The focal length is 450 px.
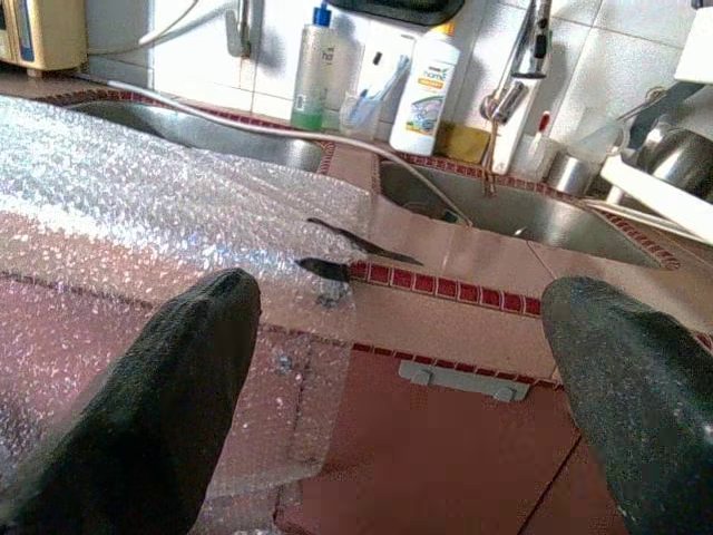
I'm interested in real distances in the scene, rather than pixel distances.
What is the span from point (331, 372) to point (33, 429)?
310 millimetres

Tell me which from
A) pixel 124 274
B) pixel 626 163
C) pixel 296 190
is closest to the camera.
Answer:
pixel 124 274

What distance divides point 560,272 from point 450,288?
0.152m

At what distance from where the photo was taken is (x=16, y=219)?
0.343m

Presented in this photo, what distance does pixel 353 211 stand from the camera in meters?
0.431

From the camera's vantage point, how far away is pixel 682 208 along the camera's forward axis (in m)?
0.601

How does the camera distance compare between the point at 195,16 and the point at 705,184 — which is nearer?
the point at 705,184

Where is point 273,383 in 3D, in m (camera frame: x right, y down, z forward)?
(-0.074, 0.111, 0.394)

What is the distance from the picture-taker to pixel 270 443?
0.423 meters

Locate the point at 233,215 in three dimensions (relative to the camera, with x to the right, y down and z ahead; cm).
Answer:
(-10.1, -3.4, 36.6)

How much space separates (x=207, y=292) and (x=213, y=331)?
10mm

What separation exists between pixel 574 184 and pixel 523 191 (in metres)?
0.093

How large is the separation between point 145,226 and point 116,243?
0.027m

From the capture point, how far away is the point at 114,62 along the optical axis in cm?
81.2

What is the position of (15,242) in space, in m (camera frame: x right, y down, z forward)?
(-0.271, -0.012, 0.354)

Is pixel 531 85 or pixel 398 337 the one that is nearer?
pixel 398 337

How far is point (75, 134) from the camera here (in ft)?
1.399

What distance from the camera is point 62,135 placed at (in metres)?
0.419

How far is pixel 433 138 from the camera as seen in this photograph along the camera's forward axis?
78.5 cm

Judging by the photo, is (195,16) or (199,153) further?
(195,16)

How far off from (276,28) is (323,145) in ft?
0.768

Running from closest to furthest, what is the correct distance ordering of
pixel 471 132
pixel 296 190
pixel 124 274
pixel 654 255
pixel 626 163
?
pixel 124 274
pixel 296 190
pixel 654 255
pixel 626 163
pixel 471 132

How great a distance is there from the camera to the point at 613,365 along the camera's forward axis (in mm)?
76
